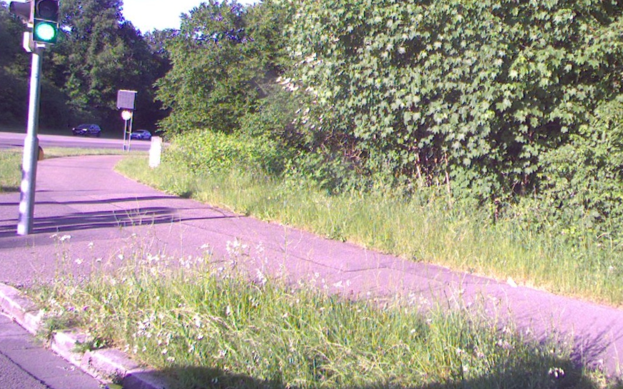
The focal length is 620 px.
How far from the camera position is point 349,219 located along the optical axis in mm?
9877

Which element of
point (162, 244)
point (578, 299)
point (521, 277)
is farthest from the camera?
point (162, 244)

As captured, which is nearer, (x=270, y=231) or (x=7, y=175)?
(x=270, y=231)

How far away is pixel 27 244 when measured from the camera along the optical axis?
26.8ft

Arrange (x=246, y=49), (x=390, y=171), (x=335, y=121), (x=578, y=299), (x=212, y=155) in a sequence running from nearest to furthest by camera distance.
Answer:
(x=578, y=299) → (x=390, y=171) → (x=335, y=121) → (x=212, y=155) → (x=246, y=49)

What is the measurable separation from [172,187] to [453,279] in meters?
8.69

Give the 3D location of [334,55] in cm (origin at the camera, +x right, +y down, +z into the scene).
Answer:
(46, -251, 1165)

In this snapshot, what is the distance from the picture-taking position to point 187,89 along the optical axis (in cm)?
2912

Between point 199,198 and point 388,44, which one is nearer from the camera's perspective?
point 388,44

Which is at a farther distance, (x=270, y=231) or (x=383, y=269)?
(x=270, y=231)

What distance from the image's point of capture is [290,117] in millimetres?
17566

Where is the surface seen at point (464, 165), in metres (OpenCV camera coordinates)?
(3.02, -0.55, 11.90)

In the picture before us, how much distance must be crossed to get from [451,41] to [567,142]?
2.74 meters

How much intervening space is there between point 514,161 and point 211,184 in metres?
7.20

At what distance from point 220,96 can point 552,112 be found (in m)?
21.2

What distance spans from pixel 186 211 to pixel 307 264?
14.9 feet

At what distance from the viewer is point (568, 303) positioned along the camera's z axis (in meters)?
6.45

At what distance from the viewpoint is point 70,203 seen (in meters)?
12.0

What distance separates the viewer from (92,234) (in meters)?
8.86

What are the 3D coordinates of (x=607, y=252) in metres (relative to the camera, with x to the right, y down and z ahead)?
(4.03, 0.77, 7.95)

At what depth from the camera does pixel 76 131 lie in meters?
81.7

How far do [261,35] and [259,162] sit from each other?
51.5 feet

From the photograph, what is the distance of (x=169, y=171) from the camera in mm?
18732
